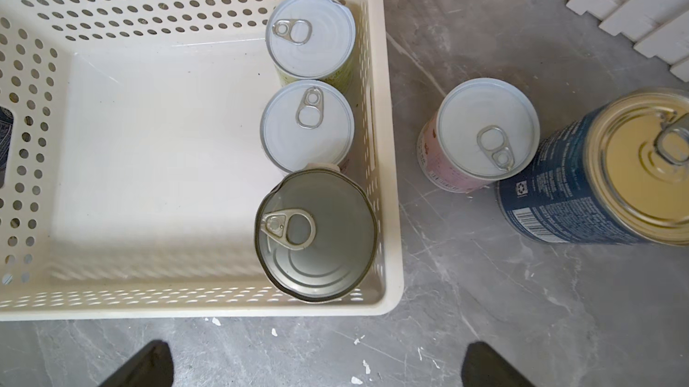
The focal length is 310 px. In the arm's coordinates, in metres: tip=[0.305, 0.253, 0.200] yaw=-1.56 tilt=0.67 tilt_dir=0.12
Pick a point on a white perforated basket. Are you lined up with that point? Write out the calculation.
White perforated basket: pixel (127, 67)
Going straight down, the gripper lands at: (321, 307)
Error right in the image ≈ -0.214 m
Error up in the image ≈ 0.206 m
Image right, in the arm's axes = (cos(yaw), sin(yaw)) = (cos(-1.56), sin(-1.56)) = (0.011, -1.000)
Image up, in the arm's axes = (-sin(yaw), cos(yaw)) = (1.000, 0.011)
Move = error right * image right + error up * image up = -0.214 * (0.011, -1.000) + 0.206 * (1.000, 0.011) = (0.204, 0.216) m
Target = tip + move = (0.305, 0.253) + (0.204, 0.216) = (0.509, 0.469) m
Distance to move = sqrt(0.204^2 + 0.216^2) = 0.297 m
Lined up (within 0.02 m)? 0.297 >= 0.02, so no
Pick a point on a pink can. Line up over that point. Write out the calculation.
Pink can: pixel (479, 138)
Going straight down, the gripper lands at: (321, 307)
Error right in the image ≈ 0.117 m
Error up in the image ≈ 0.109 m
Image right, in the arm's axes = (cos(yaw), sin(yaw)) = (cos(-1.56), sin(-1.56)) = (0.011, -1.000)
Image up, in the arm's axes = (-sin(yaw), cos(yaw)) = (1.000, 0.011)
Move = error right * image right + error up * image up = 0.117 * (0.011, -1.000) + 0.109 * (1.000, 0.011) = (0.110, -0.116) m
Target = tip + move = (0.305, 0.253) + (0.110, -0.116) = (0.415, 0.137) m
Distance to move = sqrt(0.110^2 + (-0.116)^2) = 0.160 m
Lined up already (within 0.02 m)? 0.160 >= 0.02, so no
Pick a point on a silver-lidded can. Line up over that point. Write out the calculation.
Silver-lidded can: pixel (309, 32)
Going straight down, the gripper lands at: (321, 307)
Error right in the image ≈ -0.012 m
Error up in the image ≈ 0.195 m
Image right, in the arm's axes = (cos(yaw), sin(yaw)) = (cos(-1.56), sin(-1.56)) = (0.011, -1.000)
Image up, in the arm's axes = (-sin(yaw), cos(yaw)) = (1.000, 0.011)
Move = error right * image right + error up * image up = -0.012 * (0.011, -1.000) + 0.195 * (1.000, 0.011) = (0.195, 0.014) m
Target = tip + move = (0.305, 0.253) + (0.195, 0.014) = (0.500, 0.267) m
Distance to move = sqrt(0.195^2 + 0.014^2) = 0.196 m
Lined up already (within 0.02 m)? 0.196 >= 0.02, so no
